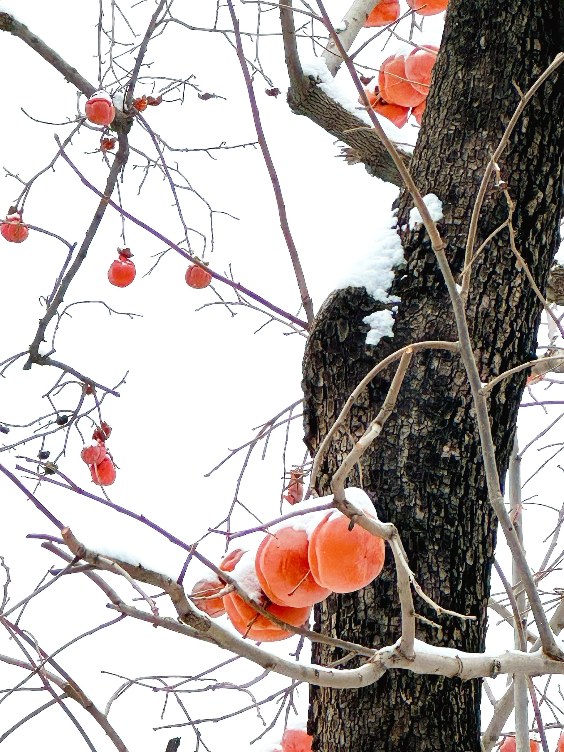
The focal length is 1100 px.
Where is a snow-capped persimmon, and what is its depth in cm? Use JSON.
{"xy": [261, 622], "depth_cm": 94.1}
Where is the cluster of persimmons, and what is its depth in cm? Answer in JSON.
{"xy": [293, 573], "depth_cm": 91.0}
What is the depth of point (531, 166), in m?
1.135
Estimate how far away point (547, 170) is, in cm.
114.3
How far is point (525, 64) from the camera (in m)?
1.160
